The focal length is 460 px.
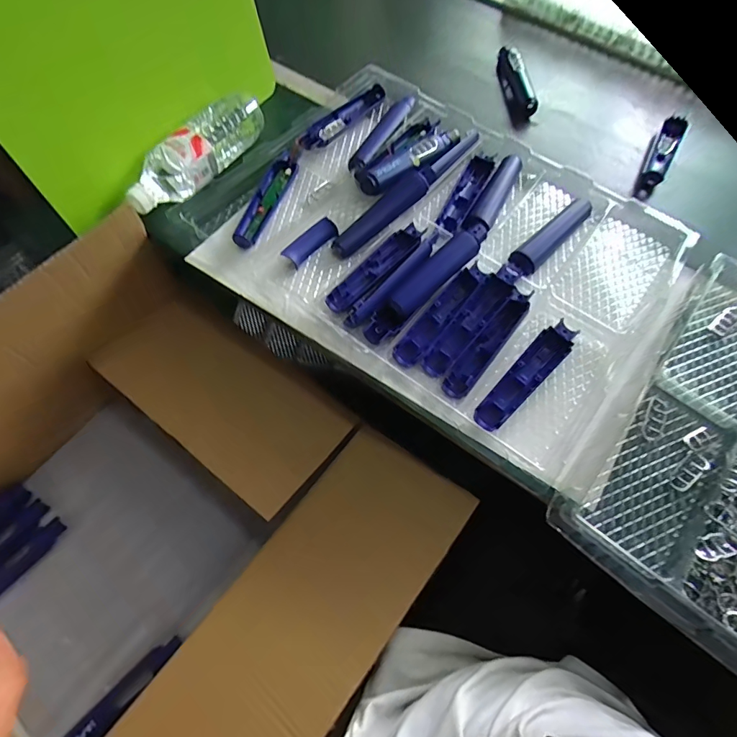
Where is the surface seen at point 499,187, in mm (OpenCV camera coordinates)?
(184, -253, 647)

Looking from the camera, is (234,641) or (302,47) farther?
(302,47)

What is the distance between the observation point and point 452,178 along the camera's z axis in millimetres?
655

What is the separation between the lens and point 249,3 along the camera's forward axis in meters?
0.654

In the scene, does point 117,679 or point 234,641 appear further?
point 117,679

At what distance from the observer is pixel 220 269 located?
571 mm

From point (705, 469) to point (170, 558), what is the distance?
2.205 ft

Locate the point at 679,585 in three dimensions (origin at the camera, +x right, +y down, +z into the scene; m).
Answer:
(0.286, 0.200, 0.425)

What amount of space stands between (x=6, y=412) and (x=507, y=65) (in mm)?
1063

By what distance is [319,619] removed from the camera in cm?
52.2

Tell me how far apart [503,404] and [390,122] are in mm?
490

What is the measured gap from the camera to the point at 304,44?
1263mm

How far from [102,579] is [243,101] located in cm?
70.2

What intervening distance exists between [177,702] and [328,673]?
0.159m

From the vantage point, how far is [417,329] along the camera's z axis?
0.525 meters

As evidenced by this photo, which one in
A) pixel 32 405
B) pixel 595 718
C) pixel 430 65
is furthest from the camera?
pixel 430 65

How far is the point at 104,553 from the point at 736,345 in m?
0.849

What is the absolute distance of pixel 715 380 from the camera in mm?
524

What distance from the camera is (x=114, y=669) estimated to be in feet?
1.948

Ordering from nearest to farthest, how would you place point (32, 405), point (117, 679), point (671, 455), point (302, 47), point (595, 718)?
point (595, 718)
point (671, 455)
point (117, 679)
point (32, 405)
point (302, 47)

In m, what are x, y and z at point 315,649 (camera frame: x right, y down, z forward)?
(-0.058, 0.309, 0.507)

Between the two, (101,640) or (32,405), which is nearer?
(101,640)

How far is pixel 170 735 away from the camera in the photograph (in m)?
0.466
